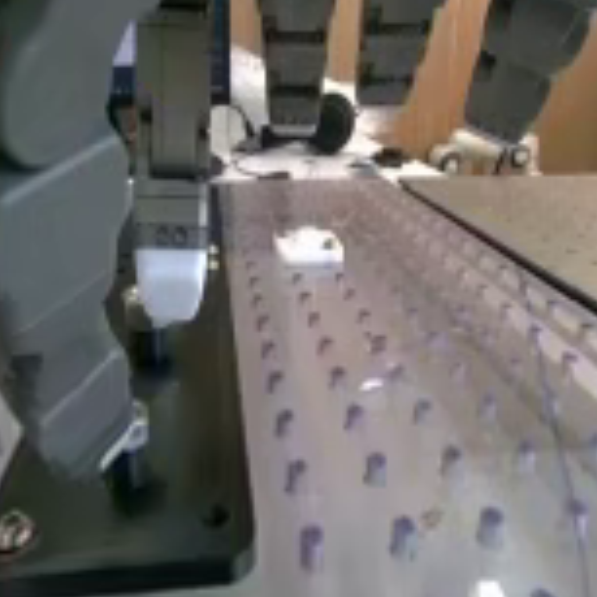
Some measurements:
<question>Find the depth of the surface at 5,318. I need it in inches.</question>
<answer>about 2.8 in</answer>
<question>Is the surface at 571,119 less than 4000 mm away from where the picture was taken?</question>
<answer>yep</answer>
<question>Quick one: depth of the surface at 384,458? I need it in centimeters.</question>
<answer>about 17.1 cm</answer>
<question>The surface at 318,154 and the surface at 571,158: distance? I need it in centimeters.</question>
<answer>about 245.3 cm</answer>
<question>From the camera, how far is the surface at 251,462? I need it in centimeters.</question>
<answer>about 16.9 cm</answer>
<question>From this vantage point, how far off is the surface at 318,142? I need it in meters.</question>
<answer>about 1.144 m</answer>
